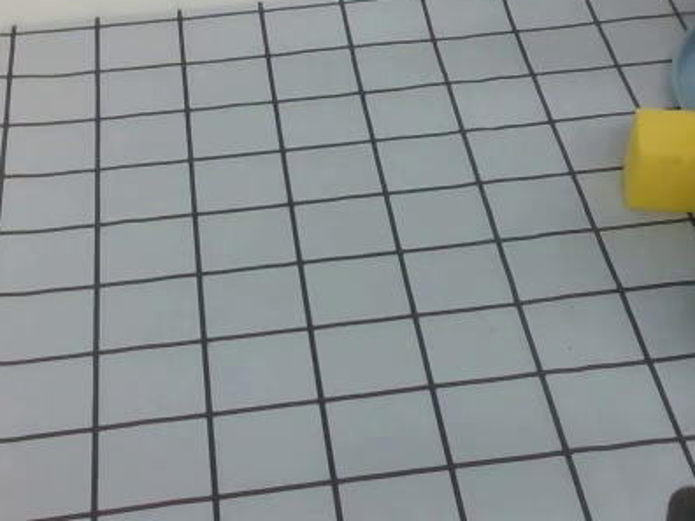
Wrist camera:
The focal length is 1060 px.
**Which would the camera see as farther away: the spot at column 39, row 334 or the spot at column 690, row 9?**
spot at column 690, row 9

**Tell me the distance from the camera to the spot at column 564, row 481. Measure in cm.**
46

**Which is the far one, the spot at column 402, row 520 or the spot at column 130, row 304?**
spot at column 130, row 304

**Could you estimate how far the spot at column 346, row 71 is from the camera (cm)?**
66

